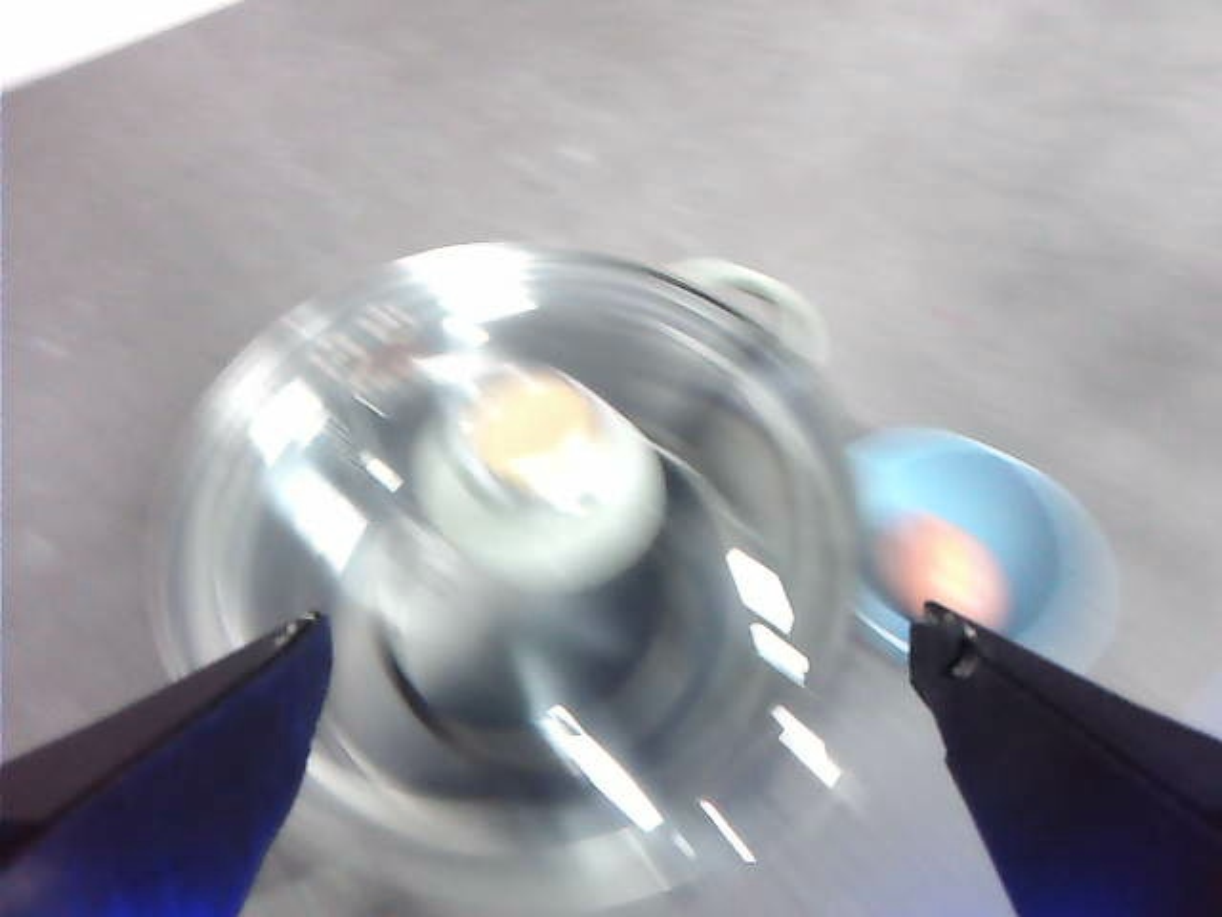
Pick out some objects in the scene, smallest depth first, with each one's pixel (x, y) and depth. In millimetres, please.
clear glass lid: [573, 533]; 265 mm
blue bowl: [1056, 562]; 405 mm
orange object: [921, 558]; 424 mm

